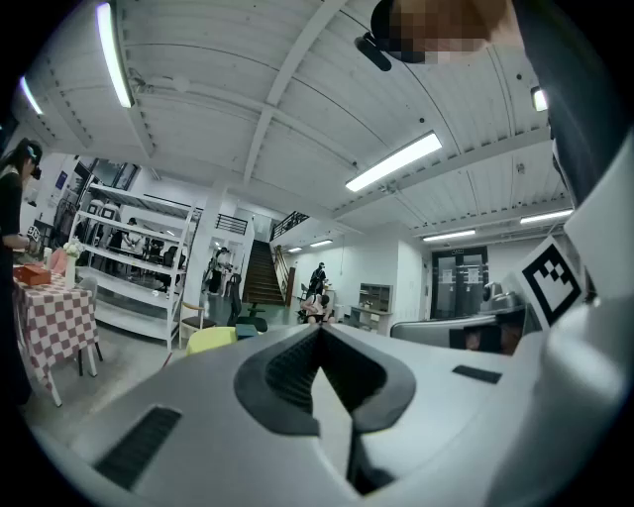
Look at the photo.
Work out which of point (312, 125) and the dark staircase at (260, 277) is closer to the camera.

point (312, 125)

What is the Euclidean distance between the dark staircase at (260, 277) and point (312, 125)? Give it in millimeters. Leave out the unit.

4071

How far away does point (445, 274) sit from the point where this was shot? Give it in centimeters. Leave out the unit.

391.9

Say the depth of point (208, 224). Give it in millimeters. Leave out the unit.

2021

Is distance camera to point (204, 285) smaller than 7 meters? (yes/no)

Yes

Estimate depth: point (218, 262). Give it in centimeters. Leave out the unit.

380.0

